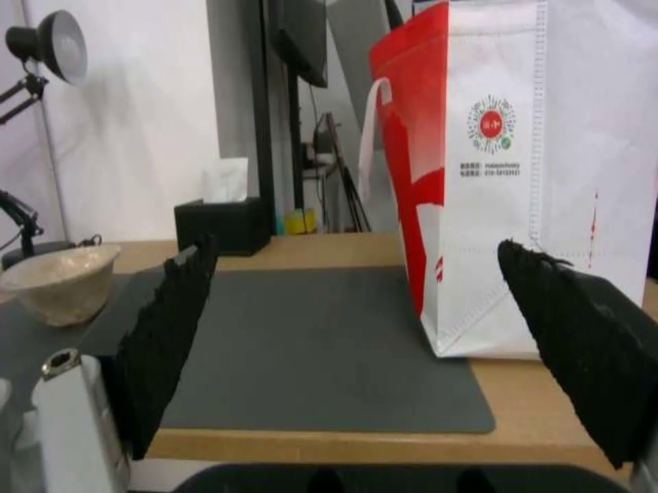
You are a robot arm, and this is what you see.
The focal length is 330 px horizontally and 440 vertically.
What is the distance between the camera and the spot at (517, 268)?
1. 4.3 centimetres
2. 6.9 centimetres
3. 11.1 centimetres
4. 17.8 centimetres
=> 3. 11.1 centimetres
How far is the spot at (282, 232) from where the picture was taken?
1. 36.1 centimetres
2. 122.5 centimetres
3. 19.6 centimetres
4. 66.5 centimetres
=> 2. 122.5 centimetres
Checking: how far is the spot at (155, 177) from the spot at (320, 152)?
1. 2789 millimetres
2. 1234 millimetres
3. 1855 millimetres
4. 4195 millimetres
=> 3. 1855 millimetres
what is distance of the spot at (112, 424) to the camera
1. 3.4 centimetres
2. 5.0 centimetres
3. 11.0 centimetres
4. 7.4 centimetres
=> 4. 7.4 centimetres
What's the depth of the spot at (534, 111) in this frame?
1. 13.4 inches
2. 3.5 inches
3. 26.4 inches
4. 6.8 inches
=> 1. 13.4 inches
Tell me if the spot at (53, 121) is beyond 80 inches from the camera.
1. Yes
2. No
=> 2. No
